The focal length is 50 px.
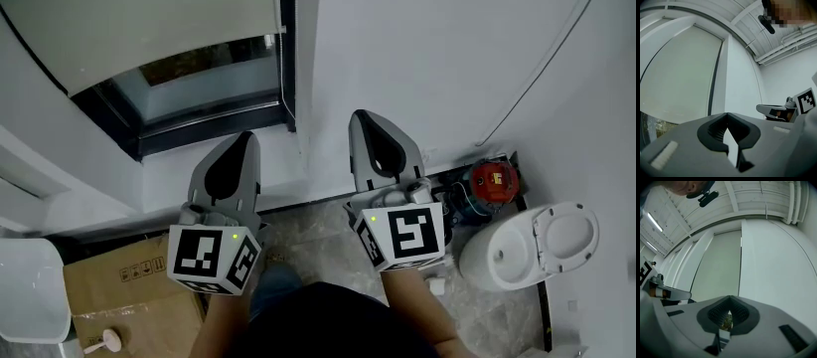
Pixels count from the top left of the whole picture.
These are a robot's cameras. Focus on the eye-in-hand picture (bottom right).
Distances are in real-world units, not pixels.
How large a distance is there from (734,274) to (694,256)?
72.0 centimetres

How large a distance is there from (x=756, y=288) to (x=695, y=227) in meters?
2.019

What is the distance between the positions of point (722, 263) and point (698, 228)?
1.487 m

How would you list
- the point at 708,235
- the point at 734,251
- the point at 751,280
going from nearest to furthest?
1. the point at 751,280
2. the point at 734,251
3. the point at 708,235

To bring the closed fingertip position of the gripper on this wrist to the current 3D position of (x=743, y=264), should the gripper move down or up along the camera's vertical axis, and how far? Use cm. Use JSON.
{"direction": "up", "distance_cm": 9.0}

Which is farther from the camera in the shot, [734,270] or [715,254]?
[715,254]

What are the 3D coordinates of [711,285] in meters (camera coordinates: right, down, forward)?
(-0.213, 0.207, 0.628)

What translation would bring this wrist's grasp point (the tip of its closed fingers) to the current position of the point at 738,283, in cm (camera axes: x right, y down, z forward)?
(10.8, 9.8, 44.0)

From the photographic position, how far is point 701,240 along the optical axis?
0.910 metres

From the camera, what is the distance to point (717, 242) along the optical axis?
1021 millimetres

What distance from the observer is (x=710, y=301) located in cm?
7.8

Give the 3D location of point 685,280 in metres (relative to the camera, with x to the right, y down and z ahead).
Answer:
(-0.635, 0.156, 0.632)

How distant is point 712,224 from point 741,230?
879 mm

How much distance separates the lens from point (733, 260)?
2.299 feet

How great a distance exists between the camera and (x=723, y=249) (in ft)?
2.861

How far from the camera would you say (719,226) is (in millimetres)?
1076

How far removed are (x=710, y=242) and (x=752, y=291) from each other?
1251 millimetres

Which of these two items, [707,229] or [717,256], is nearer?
[717,256]

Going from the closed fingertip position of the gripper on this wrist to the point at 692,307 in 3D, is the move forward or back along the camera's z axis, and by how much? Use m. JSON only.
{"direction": "back", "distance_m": 0.053}

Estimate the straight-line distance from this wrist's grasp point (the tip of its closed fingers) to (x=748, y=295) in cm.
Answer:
20.7

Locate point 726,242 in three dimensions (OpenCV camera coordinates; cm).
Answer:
(-4.0, -53.5, 94.6)

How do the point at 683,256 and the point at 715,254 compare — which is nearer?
the point at 715,254

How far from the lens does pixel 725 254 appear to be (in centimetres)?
80.0

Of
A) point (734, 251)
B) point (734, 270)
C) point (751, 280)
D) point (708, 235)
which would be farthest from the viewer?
point (708, 235)

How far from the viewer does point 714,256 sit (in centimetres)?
86.0

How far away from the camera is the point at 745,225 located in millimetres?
678

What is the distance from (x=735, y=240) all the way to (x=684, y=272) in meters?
1.015
